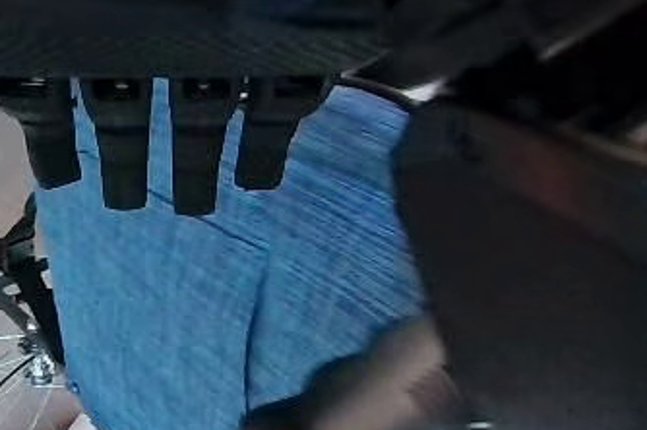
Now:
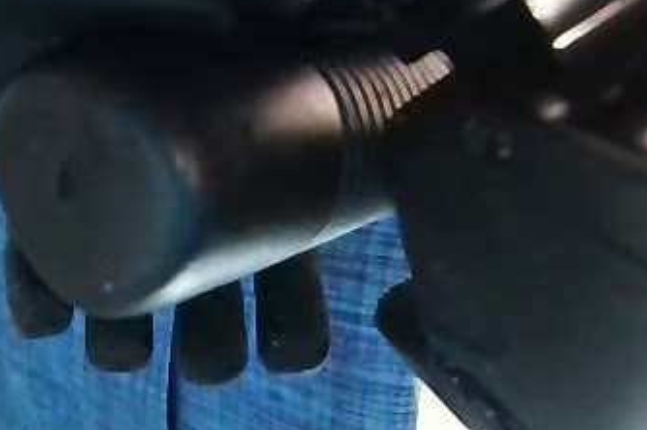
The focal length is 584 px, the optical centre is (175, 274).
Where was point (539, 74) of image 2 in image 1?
on the gripper
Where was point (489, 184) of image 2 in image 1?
on the gripper
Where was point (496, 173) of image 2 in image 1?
on the gripper
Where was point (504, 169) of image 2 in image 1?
on the gripper
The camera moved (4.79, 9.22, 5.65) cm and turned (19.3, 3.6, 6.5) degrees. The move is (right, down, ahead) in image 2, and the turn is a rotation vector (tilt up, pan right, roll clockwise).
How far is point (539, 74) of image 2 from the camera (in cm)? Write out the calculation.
Match in image 1: it moves with the camera, so can't triangulate
Estimated depth ≈ 6.4 cm
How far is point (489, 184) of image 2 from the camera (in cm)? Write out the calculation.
Match in image 1: it moves with the camera, so can't triangulate
Estimated depth ≈ 6.6 cm
